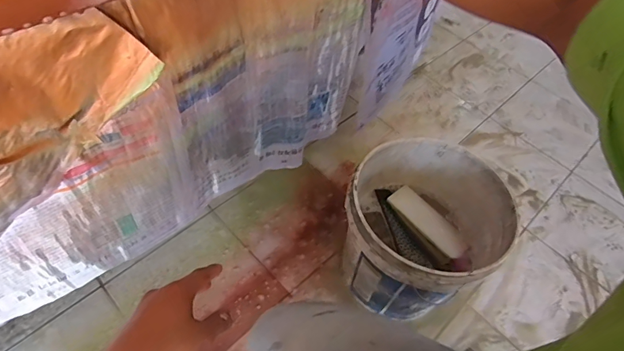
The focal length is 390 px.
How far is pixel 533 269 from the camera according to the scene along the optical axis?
1029mm

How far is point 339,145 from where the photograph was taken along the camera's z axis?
48.60 inches

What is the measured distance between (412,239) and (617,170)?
0.596 m

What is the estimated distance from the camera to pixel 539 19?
0.994 feet

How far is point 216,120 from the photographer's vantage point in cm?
53.9

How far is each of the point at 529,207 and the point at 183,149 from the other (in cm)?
103.8

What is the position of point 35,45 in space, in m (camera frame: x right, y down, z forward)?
(-0.230, -0.108, 0.332)

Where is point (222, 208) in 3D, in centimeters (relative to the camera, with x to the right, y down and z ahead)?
(-24.2, 9.0, 106.9)

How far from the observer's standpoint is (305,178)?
1141mm

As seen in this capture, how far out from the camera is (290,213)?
106.8 cm

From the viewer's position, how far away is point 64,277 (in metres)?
0.526

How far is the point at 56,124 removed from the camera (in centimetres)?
37.9

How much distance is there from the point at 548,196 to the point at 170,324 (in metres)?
1.203

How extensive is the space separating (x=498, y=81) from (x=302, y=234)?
40.64 inches

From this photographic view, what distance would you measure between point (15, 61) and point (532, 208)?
1.237 m

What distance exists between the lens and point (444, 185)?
884mm

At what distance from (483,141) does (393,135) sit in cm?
30.1

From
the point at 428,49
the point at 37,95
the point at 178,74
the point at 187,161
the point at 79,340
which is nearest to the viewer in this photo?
the point at 37,95

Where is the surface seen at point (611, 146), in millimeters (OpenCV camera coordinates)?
(195, -19, 255)

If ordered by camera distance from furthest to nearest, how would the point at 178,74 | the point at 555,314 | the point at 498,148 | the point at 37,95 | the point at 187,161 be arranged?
the point at 498,148
the point at 555,314
the point at 187,161
the point at 178,74
the point at 37,95

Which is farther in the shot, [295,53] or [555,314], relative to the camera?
[555,314]

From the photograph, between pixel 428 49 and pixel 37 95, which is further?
pixel 428 49
